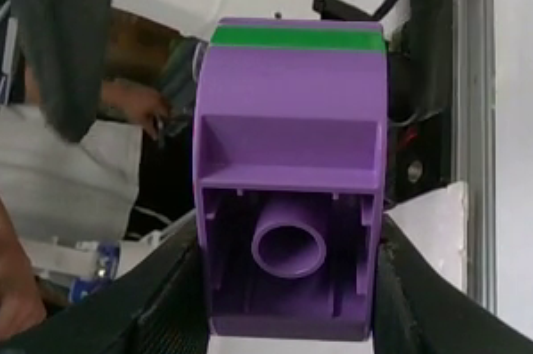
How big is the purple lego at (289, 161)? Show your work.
Physical span ≈ 5.9 cm
Opposite edges: (283, 336), (295, 21)
Apparent span = √((295 - 283)² + (336 - 21)²) = 315 px
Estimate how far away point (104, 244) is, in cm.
123.8
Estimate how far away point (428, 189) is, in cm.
60.9
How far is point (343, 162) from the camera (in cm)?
11.8
